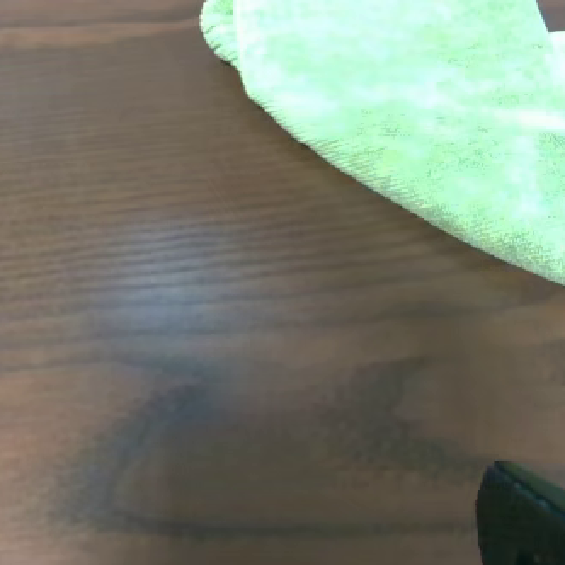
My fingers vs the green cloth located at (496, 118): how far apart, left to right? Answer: For the green cloth located at (496, 118): 0.117 metres to the right.
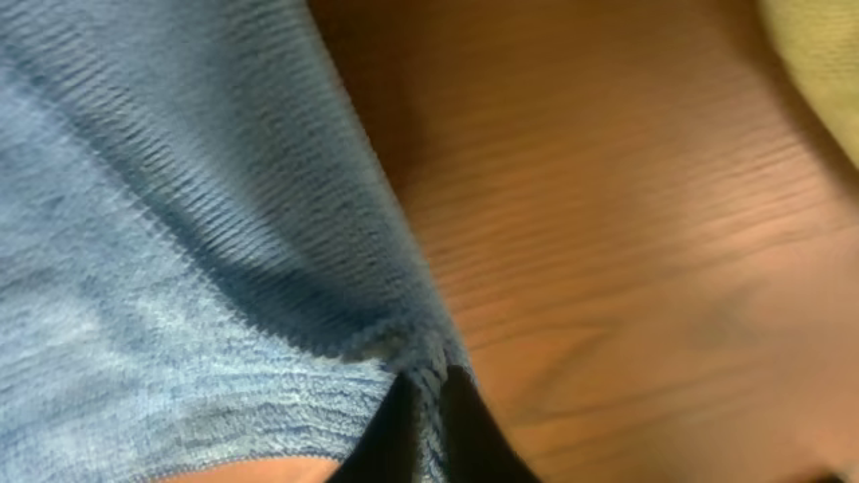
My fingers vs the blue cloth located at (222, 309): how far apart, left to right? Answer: For the blue cloth located at (222, 309): 0.060 metres to the left.
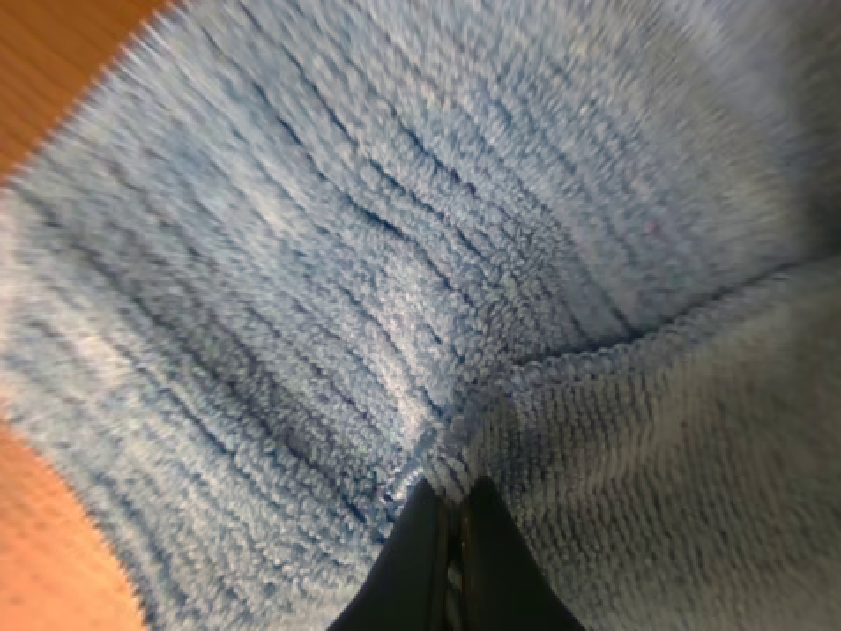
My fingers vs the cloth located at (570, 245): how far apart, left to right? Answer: For the cloth located at (570, 245): 0.022 metres to the right.
